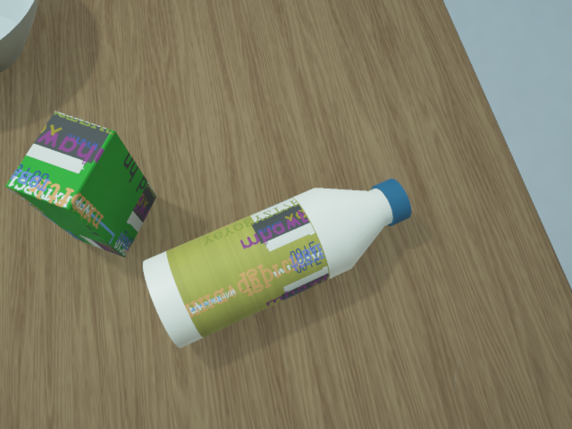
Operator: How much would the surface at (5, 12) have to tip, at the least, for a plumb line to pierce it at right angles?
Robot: 49°.
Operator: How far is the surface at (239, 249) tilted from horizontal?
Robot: 6°.
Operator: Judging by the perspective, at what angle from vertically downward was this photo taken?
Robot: 22°.
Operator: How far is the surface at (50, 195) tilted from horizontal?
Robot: 1°.
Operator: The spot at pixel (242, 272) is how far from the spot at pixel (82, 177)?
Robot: 10.2 centimetres.
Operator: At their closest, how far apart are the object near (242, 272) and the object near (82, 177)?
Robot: 2.8 centimetres.
